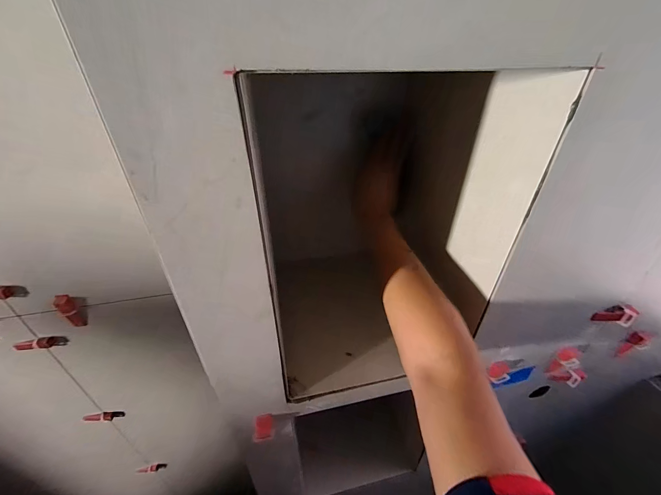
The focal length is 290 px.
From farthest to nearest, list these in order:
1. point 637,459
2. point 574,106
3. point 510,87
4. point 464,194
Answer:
1. point 637,459
2. point 464,194
3. point 510,87
4. point 574,106

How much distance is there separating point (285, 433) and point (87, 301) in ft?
1.55

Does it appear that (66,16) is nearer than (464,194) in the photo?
Yes

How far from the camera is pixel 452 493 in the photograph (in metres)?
0.22

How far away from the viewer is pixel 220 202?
215 millimetres

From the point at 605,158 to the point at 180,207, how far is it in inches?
19.47

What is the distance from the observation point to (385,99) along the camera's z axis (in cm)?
45.9

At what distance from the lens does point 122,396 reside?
89.5 centimetres

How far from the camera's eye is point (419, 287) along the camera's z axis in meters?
0.35

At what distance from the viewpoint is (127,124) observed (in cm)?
17.1

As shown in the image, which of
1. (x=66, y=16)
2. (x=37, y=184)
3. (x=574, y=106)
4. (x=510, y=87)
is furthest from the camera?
(x=37, y=184)

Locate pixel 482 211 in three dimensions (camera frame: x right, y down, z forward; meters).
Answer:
(0.187, -0.044, 0.354)

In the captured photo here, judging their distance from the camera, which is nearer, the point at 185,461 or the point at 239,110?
the point at 239,110

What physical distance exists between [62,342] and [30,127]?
43.4 cm

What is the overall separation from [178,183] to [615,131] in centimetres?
49.4

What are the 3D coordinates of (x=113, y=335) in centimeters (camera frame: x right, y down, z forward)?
(-60.1, 24.3, 79.3)

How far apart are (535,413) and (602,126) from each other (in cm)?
98.3

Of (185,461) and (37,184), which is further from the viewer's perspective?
(185,461)

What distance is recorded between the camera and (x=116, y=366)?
85.1cm

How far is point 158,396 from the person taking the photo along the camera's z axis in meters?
0.95

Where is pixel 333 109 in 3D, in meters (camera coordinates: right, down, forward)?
(0.006, -0.242, 0.501)

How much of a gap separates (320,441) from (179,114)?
82.1cm

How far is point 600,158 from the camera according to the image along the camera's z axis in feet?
1.21
